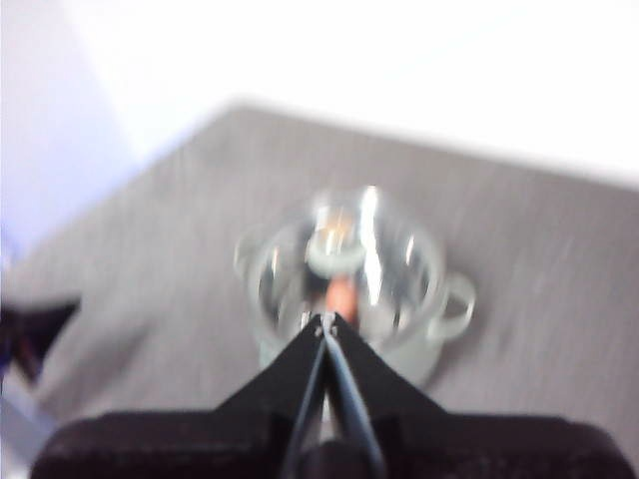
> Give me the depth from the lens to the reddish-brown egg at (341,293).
21.1 in
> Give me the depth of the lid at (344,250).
19.3 in
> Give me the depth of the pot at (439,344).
20.4 in
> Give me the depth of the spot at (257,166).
37.1 in
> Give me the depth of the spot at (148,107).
52.6 in
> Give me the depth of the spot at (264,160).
37.7 in
